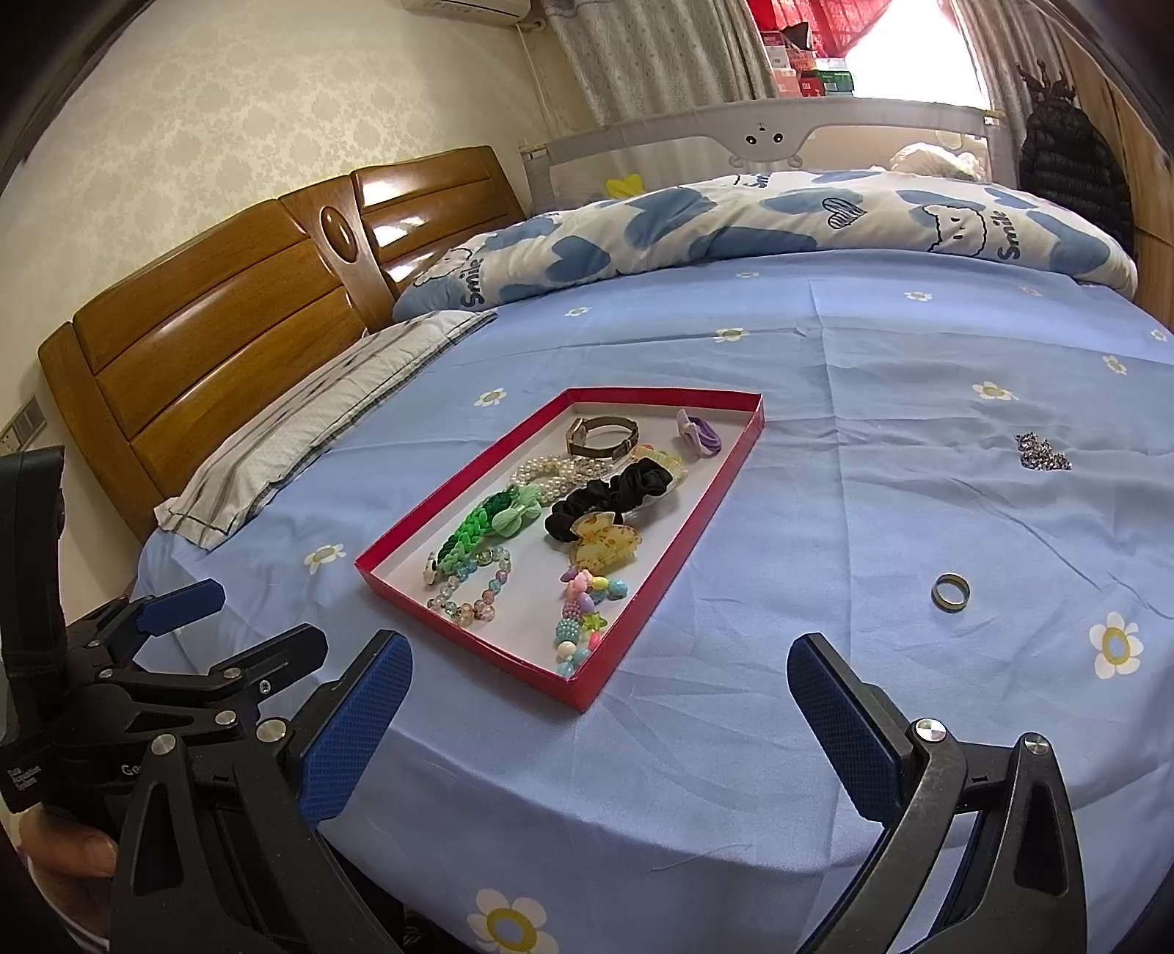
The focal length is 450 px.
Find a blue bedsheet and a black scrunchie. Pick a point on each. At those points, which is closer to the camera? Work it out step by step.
Blue bedsheet: at (682, 816), depth: about 14.2 cm
Black scrunchie: at (642, 478), depth: about 29.2 cm
Compare the depths: 14.2 < 29.2
Closer: blue bedsheet
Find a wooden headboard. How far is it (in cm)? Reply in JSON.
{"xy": [221, 365], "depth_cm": 72.7}
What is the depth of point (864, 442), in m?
0.306
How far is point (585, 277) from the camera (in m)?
0.924
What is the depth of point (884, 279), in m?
0.583
